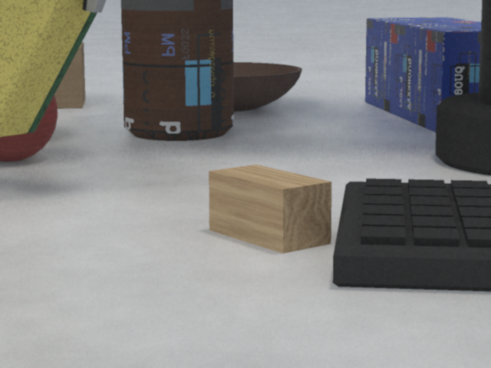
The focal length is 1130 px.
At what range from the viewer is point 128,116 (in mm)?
741

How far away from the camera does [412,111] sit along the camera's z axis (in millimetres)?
808

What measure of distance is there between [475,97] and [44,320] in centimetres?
37.0

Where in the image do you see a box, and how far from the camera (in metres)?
[420, 64], 0.788 metres

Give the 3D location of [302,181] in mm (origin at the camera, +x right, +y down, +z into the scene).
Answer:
(23, -1, 462)

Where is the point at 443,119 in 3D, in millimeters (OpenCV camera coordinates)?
(111, -36, 636)

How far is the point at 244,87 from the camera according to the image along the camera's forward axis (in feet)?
2.751

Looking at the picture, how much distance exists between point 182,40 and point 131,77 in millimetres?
44

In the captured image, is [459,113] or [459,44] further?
[459,44]

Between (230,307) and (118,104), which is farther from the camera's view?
(118,104)

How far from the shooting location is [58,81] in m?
0.571

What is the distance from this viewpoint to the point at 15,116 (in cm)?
55.5

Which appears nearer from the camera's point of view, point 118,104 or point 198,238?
point 198,238

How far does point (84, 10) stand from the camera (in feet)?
1.768

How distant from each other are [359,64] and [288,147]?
1.872ft

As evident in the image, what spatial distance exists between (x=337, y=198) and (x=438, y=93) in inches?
8.93

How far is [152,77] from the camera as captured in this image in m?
0.721

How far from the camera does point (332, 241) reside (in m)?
0.471
